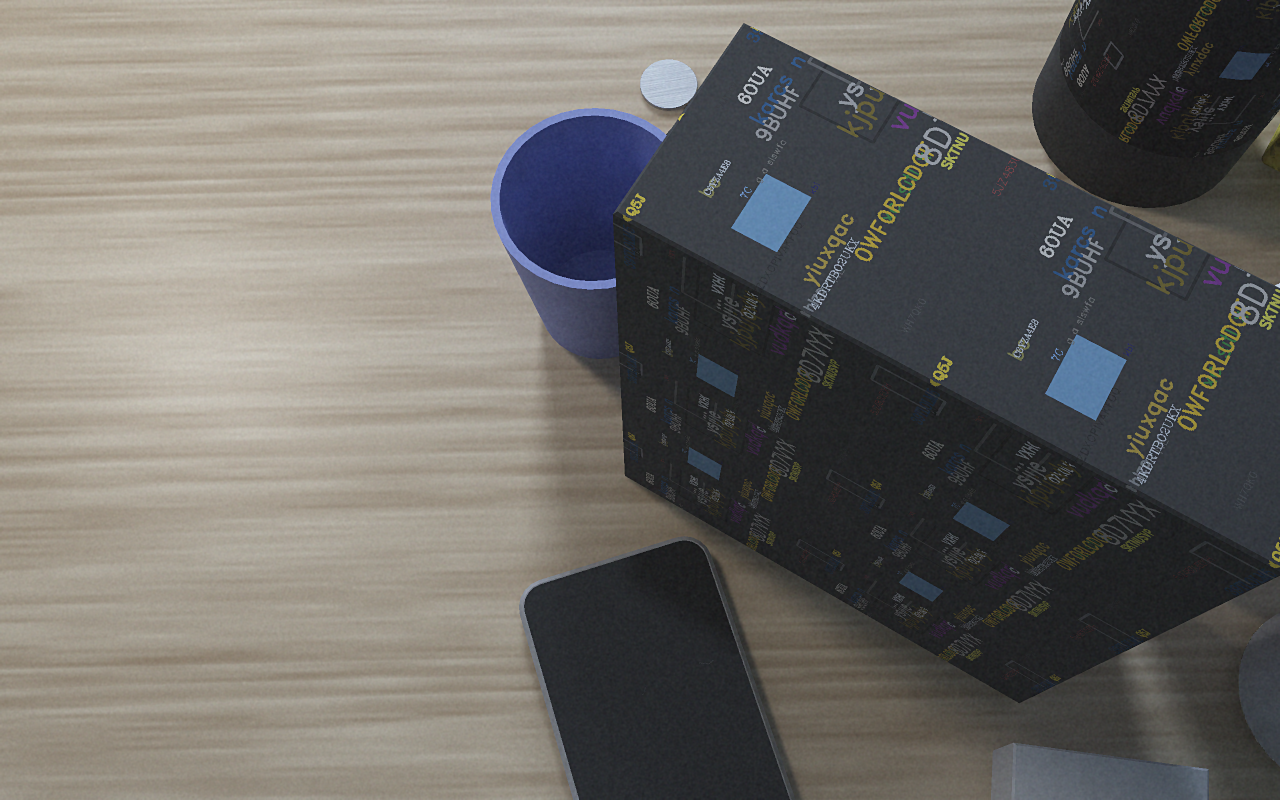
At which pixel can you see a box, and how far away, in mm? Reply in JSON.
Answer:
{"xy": [941, 375], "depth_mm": 292}

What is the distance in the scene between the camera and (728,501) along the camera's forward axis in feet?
1.493

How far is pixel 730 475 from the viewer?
16.87 inches

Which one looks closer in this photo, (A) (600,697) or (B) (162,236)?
(A) (600,697)

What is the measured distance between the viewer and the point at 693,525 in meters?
0.496

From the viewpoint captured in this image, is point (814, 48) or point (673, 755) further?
point (814, 48)

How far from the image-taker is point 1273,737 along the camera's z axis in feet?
1.481

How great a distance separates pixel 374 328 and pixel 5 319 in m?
0.148

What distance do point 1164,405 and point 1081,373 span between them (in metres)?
0.019

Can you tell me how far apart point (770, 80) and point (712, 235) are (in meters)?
0.044

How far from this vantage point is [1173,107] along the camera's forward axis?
477mm

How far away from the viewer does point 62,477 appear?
503 mm

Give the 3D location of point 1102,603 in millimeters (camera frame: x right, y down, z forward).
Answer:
(122, 53, 347)

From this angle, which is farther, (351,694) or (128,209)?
(128,209)

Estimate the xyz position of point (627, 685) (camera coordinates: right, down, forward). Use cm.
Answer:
(-0.4, 10.1, 46.7)

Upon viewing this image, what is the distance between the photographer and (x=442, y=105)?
560mm

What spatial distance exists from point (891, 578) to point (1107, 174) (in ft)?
0.681

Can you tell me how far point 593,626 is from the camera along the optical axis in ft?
1.556
